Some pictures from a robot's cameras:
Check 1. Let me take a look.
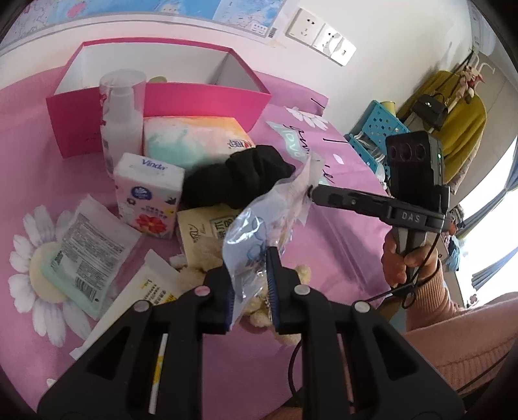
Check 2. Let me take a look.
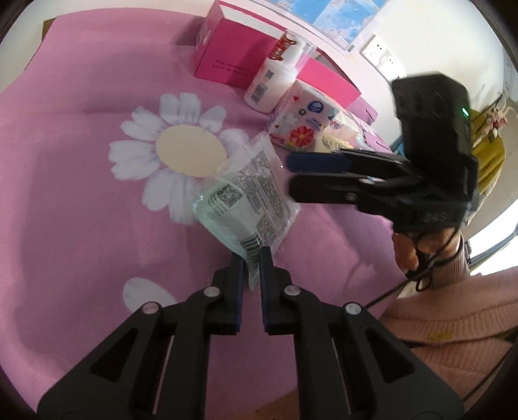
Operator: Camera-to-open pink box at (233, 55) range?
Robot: 20.4 cm
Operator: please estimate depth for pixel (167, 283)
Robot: 10.1 cm
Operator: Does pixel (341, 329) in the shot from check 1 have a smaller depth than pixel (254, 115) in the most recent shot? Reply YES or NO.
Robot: YES
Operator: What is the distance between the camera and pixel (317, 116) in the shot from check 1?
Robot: 54.3 cm
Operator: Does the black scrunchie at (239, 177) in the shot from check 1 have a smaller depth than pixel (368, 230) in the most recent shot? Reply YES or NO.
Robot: YES
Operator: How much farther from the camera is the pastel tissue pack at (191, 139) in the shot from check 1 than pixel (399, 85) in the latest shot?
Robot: 8.3 cm
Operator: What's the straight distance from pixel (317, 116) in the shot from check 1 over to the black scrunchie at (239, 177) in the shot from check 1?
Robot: 49.4 cm
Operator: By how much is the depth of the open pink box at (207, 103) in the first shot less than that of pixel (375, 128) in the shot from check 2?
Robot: 46.1 cm
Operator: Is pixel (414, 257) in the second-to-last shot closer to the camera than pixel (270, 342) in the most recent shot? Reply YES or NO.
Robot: NO
